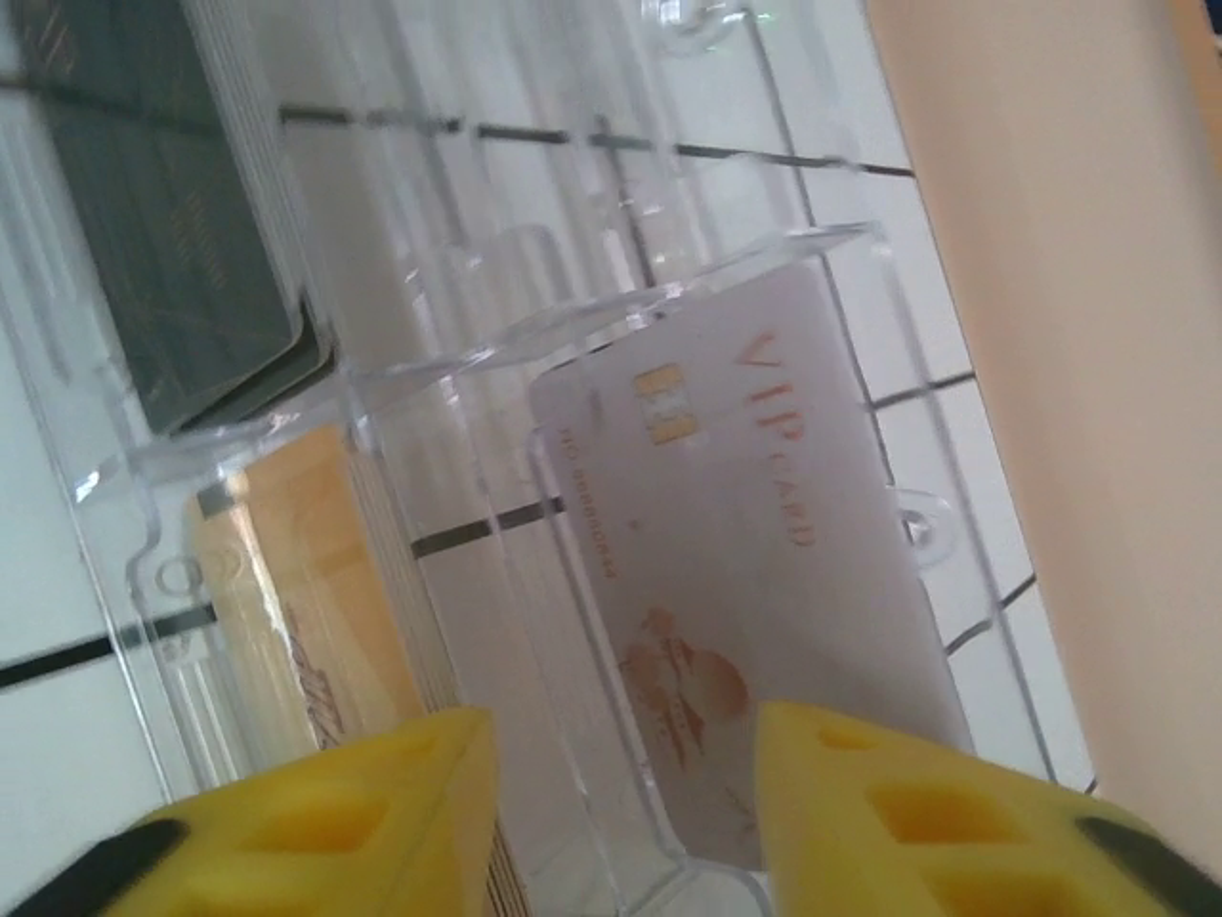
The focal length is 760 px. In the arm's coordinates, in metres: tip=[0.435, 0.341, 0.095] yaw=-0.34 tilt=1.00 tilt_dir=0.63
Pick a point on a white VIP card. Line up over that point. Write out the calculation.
White VIP card: pixel (745, 554)
Going straight down, the gripper lands at: (373, 733)
Error right in the image ≈ 0.022 m
Error up in the image ≈ 0.026 m
Image right, in the arm's axes = (cos(yaw), sin(yaw)) = (cos(-0.34), sin(-0.34)) = (0.943, -0.333)
Image up, in the arm's axes = (-sin(yaw), cos(yaw)) = (0.333, 0.943)
Move = error right * image right + error up * image up = 0.022 * (0.943, -0.333) + 0.026 * (0.333, 0.943) = (0.029, 0.017) m
Goal = tip + move = (0.435, 0.341) + (0.029, 0.017) = (0.464, 0.358) m
Length of the move = sqrt(0.029^2 + 0.017^2) = 0.034 m
Lined up to begin with (within 0.02 m)? 0.034 >= 0.02, so no
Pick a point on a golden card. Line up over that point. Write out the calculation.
Golden card: pixel (287, 575)
Going straight down, the gripper lands at: (373, 733)
Error right in the image ≈ -0.030 m
Error up in the image ≈ 0.024 m
Image right, in the arm's axes = (cos(yaw), sin(yaw)) = (cos(-0.34), sin(-0.34)) = (0.943, -0.333)
Image up, in the arm's axes = (-sin(yaw), cos(yaw)) = (0.333, 0.943)
Move = error right * image right + error up * image up = -0.030 * (0.943, -0.333) + 0.024 * (0.333, 0.943) = (-0.020, 0.033) m
Goal = tip + move = (0.435, 0.341) + (-0.020, 0.033) = (0.415, 0.374) m
Length of the move = sqrt((-0.020)^2 + 0.033^2) = 0.039 m
Lined up to begin with (within 0.02 m)? 0.039 >= 0.02, so no
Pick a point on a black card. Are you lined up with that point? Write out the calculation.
Black card: pixel (180, 213)
Going straight down, the gripper lands at: (373, 733)
Error right in the image ≈ -0.053 m
Error up in the image ≈ 0.075 m
Image right, in the arm's axes = (cos(yaw), sin(yaw)) = (cos(-0.34), sin(-0.34)) = (0.943, -0.333)
Image up, in the arm's axes = (-sin(yaw), cos(yaw)) = (0.333, 0.943)
Move = error right * image right + error up * image up = -0.053 * (0.943, -0.333) + 0.075 * (0.333, 0.943) = (-0.025, 0.088) m
Goal = tip + move = (0.435, 0.341) + (-0.025, 0.088) = (0.410, 0.429) m
Length of the move = sqrt((-0.025)^2 + 0.088^2) = 0.091 m
Lined up (within 0.02 m)? 0.091 >= 0.02, so no
